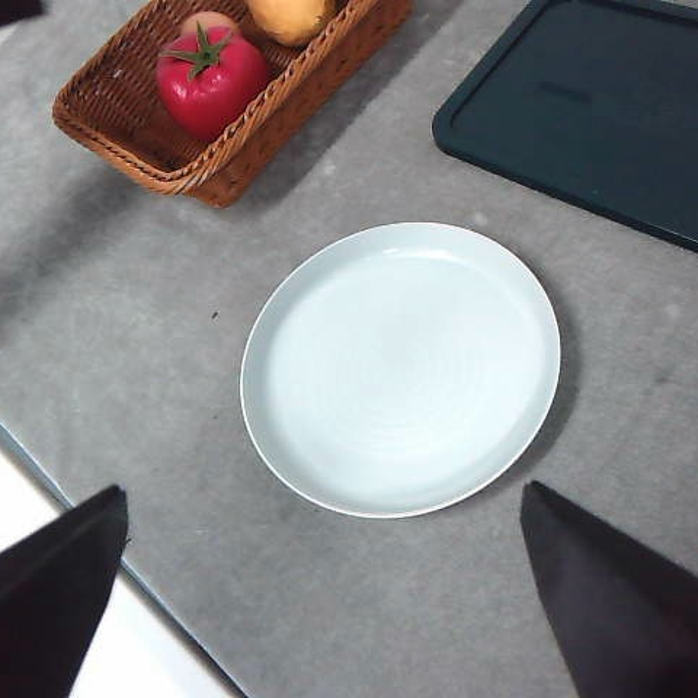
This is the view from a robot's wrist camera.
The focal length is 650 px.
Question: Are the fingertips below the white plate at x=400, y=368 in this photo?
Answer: yes

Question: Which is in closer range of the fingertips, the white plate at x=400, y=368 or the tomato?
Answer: white plate

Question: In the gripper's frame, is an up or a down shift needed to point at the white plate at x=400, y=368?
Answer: down

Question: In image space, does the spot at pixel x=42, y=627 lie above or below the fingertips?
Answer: below

